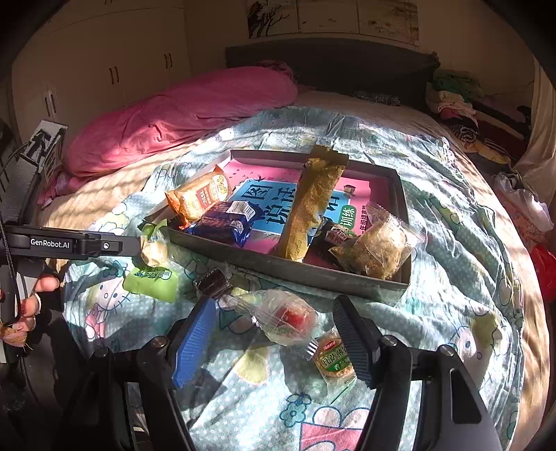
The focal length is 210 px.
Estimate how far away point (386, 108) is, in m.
1.024
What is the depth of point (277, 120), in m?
0.618
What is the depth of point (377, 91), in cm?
134.3
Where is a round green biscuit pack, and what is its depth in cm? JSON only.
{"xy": [334, 357], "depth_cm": 13.3}
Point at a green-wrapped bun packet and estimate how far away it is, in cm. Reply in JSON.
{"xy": [154, 251], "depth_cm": 20.9}
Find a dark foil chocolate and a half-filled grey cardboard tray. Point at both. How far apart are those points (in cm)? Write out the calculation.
Dark foil chocolate: pixel (212, 280), depth ~ 19.1 cm
Half-filled grey cardboard tray: pixel (288, 268), depth ~ 18.1 cm
Difference across the image ~ 7.1 cm
Depth difference = 19.1 - 18.1 = 1.0 cm
Distance = sqrt(difference across the image**2 + depth difference**2) = sqrt(7.1**2 + 1.0**2) = 7.2 cm
